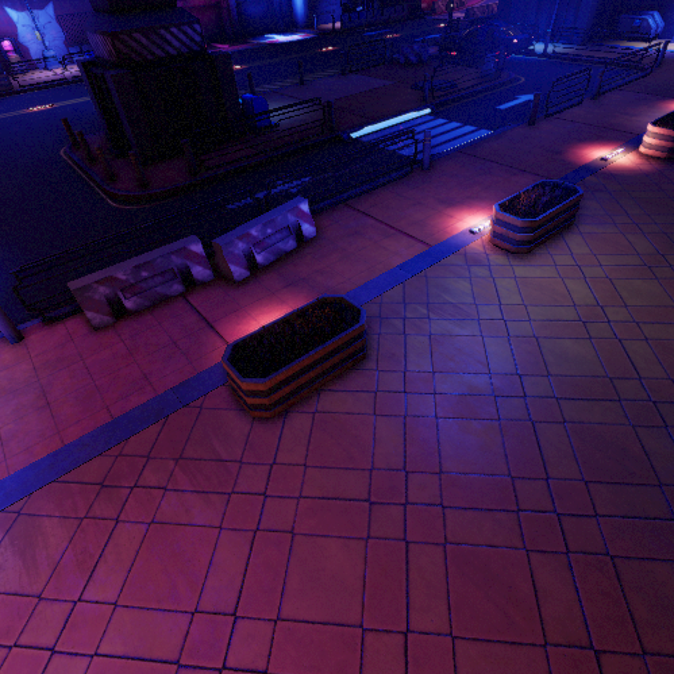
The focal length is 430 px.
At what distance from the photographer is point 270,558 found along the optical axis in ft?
16.3

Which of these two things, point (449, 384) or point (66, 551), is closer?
point (66, 551)

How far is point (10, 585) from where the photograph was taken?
16.4ft

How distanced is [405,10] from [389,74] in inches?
919

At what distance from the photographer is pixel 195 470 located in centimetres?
588

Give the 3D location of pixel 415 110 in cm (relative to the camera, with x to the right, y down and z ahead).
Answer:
(323, -931, 1748)

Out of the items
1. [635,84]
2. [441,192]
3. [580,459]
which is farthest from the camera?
[635,84]

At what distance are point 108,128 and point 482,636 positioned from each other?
17703mm

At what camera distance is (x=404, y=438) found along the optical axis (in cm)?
600

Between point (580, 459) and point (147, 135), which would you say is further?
point (147, 135)

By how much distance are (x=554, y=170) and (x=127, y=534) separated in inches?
523

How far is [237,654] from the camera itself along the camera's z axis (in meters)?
4.33

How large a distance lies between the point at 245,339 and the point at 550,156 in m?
11.7

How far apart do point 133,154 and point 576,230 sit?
12.0 meters

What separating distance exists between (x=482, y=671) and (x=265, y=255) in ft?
25.6

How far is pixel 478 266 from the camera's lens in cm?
893

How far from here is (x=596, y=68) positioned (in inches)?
851

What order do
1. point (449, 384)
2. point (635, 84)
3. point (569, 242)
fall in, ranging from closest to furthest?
1. point (449, 384)
2. point (569, 242)
3. point (635, 84)

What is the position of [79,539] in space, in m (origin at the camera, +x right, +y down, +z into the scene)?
(-3.09, 2.43, 5.31)

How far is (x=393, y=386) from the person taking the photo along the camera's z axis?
6.70 metres

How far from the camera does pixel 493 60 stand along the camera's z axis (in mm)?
19570

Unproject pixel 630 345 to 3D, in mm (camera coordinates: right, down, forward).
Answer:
(4820, 128, 6985)

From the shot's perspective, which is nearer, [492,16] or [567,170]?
[567,170]
